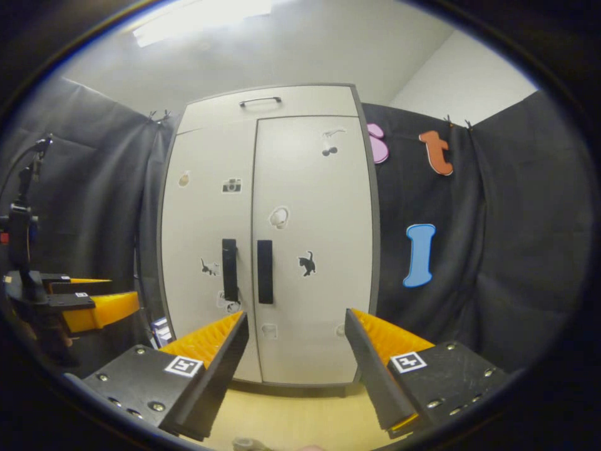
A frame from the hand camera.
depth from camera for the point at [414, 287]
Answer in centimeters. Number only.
75.7
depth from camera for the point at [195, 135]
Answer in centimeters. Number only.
45.3
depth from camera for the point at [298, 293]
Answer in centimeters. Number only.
40.1
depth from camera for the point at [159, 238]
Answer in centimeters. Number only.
41.9
